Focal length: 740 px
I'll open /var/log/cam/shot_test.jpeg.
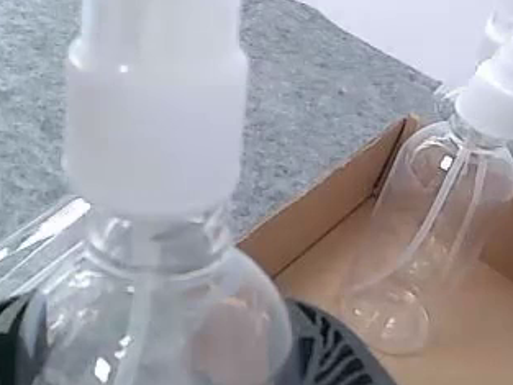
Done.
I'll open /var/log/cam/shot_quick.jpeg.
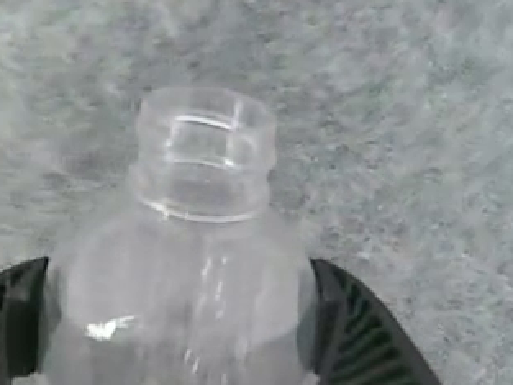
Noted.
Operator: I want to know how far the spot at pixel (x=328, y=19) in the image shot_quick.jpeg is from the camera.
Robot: 234 millimetres
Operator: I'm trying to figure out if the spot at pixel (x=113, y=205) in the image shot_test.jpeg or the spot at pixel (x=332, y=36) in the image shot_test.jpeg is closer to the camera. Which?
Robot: the spot at pixel (x=113, y=205) in the image shot_test.jpeg
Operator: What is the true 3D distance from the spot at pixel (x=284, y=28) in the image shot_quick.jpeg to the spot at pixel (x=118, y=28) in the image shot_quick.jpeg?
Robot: 52 millimetres
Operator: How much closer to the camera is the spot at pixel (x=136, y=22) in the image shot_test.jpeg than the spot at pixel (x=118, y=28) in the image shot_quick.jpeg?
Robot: 147 millimetres
